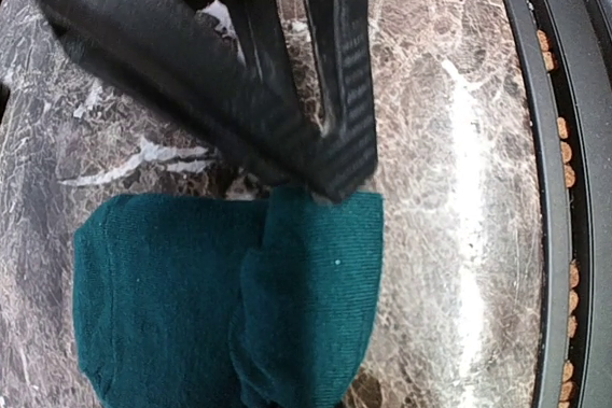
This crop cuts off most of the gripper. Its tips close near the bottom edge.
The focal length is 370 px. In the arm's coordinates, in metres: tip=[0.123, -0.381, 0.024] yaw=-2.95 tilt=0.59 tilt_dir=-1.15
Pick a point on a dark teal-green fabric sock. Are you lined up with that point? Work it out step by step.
Dark teal-green fabric sock: pixel (218, 308)
Where the gripper would land: (307, 405)
Error right in the picture ~ -0.028 m
Error up in the picture ~ 0.026 m
Picture right, in the arm's axes = (cos(yaw), sin(yaw)) = (cos(-2.95), sin(-2.95)) = (-0.982, -0.190)
Picture up, in the arm's axes = (-sin(yaw), cos(yaw)) = (0.190, -0.982)
Move = error right * picture right + error up * picture up = -0.028 * (-0.982, -0.190) + 0.026 * (0.190, -0.982) = (0.032, -0.020) m
New position = tip + move = (0.123, -0.381) + (0.032, -0.020) = (0.155, -0.401) m
Distance to move = sqrt(0.032**2 + (-0.020)**2) = 0.038 m
Lined up (within 0.02 m)? 0.038 >= 0.02, so no
